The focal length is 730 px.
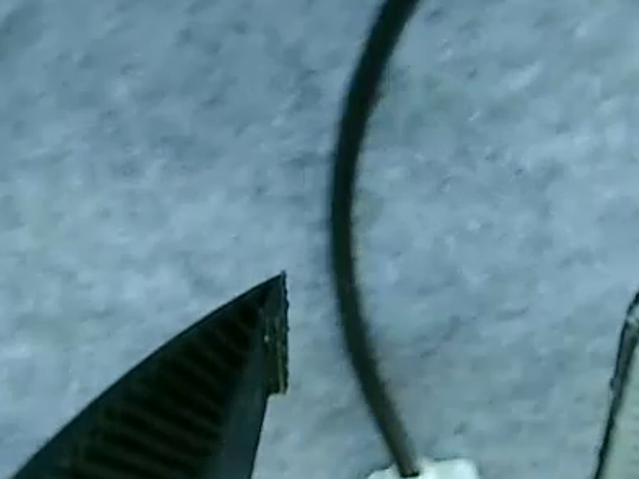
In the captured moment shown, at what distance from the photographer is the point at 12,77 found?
0.129m

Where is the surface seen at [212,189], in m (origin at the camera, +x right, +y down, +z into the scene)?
(-0.020, -0.009, 0.139)

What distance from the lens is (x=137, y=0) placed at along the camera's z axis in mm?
119

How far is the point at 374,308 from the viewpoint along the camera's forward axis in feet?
0.498

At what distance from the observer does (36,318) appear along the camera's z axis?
0.162 m

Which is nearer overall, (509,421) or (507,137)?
(507,137)

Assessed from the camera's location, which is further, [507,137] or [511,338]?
[511,338]

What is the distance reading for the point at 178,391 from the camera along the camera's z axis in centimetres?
10.4

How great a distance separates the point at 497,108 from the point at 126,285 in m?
0.083

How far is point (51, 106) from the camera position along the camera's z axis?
0.431 feet

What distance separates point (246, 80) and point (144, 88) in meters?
0.018

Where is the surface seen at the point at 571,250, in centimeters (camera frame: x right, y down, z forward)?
(4.8, 0.2, 13.9)

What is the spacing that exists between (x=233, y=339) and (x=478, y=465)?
0.088 metres

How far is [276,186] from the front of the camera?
0.450 ft

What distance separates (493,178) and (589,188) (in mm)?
17

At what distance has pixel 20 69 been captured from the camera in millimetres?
128

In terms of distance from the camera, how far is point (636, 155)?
0.126 meters

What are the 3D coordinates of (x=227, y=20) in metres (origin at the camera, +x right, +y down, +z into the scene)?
(-0.015, -0.036, 0.119)

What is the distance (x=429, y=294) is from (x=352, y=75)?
0.049 meters

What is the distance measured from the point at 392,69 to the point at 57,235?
7.5 centimetres

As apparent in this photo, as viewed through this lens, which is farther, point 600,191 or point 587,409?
point 587,409
